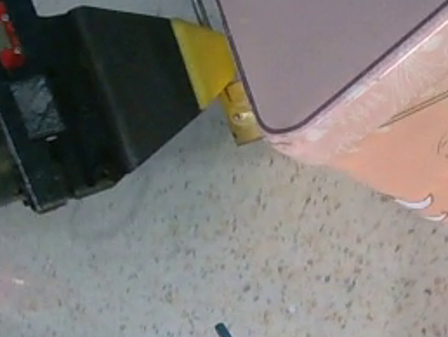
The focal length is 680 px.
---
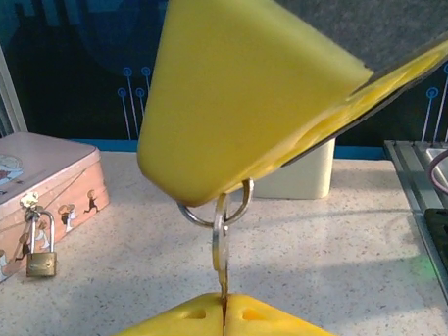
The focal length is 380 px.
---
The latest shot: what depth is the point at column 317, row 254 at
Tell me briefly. Approximately 16.6 in.
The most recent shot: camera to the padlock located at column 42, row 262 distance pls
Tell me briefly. It's about 16.1 in away.
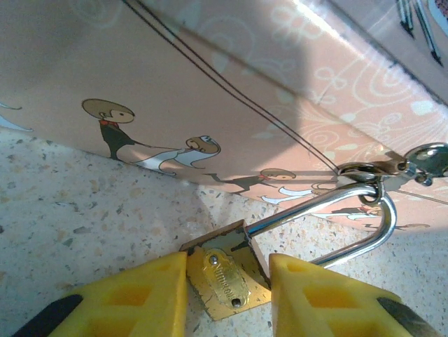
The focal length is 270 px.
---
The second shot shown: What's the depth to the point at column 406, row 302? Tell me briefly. 14.0 in or so.
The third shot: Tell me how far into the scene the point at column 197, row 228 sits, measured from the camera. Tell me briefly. The point at column 197, row 228 sits about 4.4 in away.
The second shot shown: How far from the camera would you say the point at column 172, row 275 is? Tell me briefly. The point at column 172, row 275 sits about 16.0 in away.
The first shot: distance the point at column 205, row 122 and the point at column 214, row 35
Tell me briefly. Approximately 3.3 in.
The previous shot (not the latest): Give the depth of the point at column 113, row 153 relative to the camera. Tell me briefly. It's roughly 27.2 in from the lens.
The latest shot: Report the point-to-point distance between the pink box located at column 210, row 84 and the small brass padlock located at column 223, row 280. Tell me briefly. They're about 2.7 in apart.
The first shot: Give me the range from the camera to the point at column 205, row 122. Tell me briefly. Approximately 14.2 in.
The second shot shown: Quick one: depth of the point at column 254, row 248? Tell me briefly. Depth: 17.2 in.
